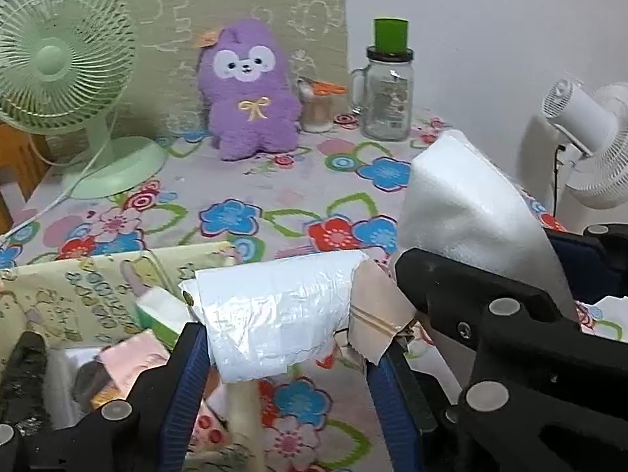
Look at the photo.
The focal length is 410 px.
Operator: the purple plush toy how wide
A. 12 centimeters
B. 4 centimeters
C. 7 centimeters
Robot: A. 12 centimeters
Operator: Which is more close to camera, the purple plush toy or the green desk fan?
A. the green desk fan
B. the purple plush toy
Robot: A. the green desk fan
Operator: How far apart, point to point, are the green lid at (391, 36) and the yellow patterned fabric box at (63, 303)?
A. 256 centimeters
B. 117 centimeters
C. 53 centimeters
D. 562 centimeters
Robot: C. 53 centimeters
